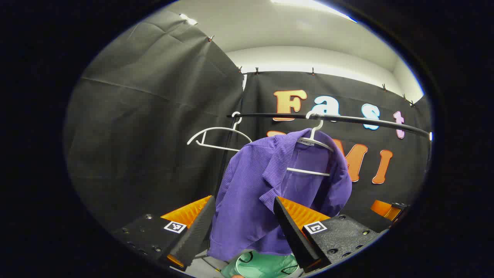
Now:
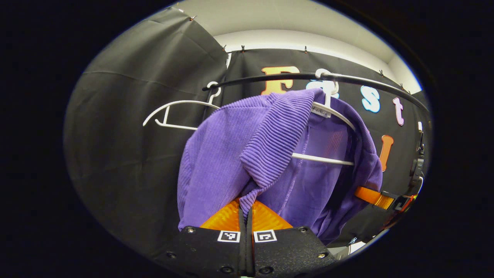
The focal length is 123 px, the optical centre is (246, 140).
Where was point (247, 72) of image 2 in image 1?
[261, 95]
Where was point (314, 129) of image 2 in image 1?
[302, 152]
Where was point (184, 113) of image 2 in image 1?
[209, 131]
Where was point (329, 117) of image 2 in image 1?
[312, 145]
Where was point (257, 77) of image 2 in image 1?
[268, 114]
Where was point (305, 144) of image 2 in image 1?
[295, 162]
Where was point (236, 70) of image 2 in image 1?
[251, 92]
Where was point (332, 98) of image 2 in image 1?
[316, 132]
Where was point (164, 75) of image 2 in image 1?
[193, 98]
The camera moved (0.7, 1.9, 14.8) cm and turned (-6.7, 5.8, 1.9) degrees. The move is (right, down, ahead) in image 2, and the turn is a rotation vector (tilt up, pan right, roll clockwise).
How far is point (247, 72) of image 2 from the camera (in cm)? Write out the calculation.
Same point in image 1: (261, 95)
Lens distortion: too large to triangulate
Depth ~ 81.6 cm
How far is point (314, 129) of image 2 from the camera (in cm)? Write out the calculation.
Same point in image 1: (302, 152)
Lens distortion: too large to triangulate
Depth ~ 18.9 cm
